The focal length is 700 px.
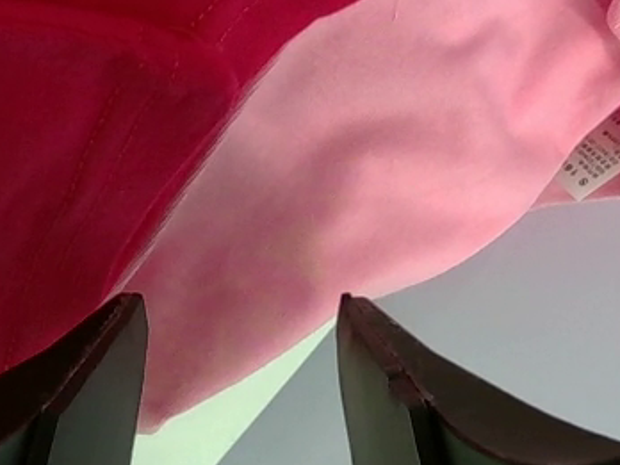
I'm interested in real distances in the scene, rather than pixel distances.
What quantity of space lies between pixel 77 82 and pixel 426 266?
0.125 metres

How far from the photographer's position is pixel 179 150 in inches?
5.20

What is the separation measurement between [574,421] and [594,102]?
0.648ft

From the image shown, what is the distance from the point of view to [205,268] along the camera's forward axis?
175mm

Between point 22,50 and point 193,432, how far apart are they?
24.5 centimetres

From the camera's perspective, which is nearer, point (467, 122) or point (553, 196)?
point (467, 122)

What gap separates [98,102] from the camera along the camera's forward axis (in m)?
0.118

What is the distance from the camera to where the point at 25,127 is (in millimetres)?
113

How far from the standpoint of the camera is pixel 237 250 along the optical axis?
0.177m

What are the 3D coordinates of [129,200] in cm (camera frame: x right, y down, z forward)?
(-3.6, -0.6, 13.6)

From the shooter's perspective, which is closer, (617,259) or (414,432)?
(414,432)

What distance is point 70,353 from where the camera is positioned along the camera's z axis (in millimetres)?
104

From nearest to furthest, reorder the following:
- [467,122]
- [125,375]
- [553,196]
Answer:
[125,375], [467,122], [553,196]

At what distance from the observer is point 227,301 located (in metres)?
0.174

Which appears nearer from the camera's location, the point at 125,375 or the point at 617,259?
the point at 125,375

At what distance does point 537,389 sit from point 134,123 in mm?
303

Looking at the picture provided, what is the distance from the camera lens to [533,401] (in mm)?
371

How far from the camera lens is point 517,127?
213 mm

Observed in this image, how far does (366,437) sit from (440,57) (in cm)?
10.6

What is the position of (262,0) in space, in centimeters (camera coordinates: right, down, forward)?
(-0.9, -4.2, 12.6)

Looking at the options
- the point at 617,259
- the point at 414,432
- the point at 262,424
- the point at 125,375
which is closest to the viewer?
the point at 414,432

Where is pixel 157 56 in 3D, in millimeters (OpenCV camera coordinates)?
(-26, -30, 118)

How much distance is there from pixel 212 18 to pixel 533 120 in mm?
126
